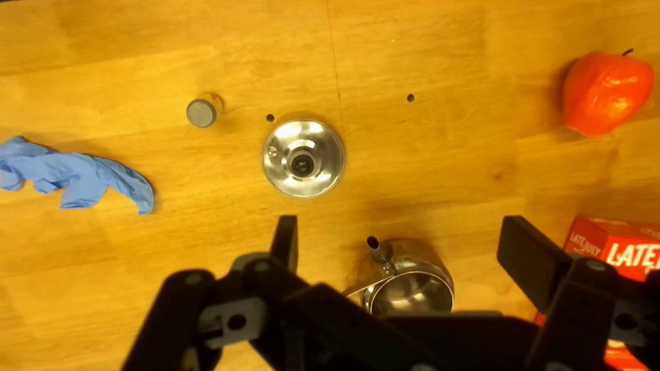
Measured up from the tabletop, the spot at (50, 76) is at zero centimetres.
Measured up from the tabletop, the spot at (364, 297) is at seven centimetres.
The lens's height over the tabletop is forty-three centimetres.
